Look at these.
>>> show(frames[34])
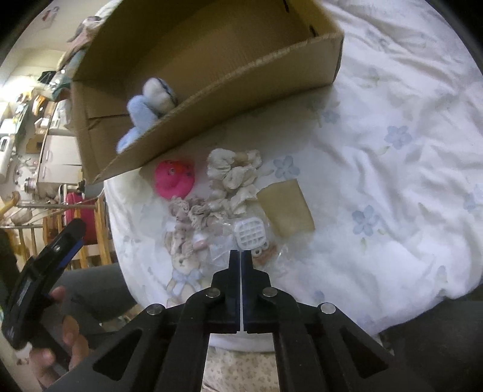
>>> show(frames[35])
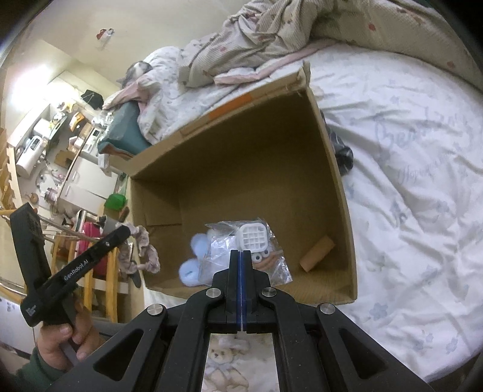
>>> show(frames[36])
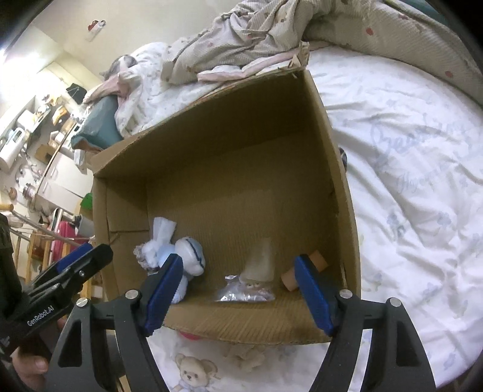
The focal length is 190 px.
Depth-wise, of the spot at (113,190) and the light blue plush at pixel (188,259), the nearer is the light blue plush at pixel (188,259).
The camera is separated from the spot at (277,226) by 20.4 centimetres.
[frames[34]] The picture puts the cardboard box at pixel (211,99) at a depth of 9.7 centimetres.
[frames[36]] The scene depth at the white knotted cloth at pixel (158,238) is 24.3 centimetres.
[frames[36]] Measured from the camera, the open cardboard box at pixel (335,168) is 9.9 centimetres away.
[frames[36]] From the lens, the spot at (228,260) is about 22.5 centimetres away.
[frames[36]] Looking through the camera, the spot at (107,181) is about 22.3 centimetres away.
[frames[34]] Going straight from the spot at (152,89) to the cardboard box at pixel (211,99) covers 10.1 centimetres.
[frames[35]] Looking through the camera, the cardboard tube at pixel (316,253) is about 21.0 centimetres away.
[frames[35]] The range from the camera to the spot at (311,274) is 20.6 centimetres.
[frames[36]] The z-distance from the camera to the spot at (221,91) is 11.8 centimetres.
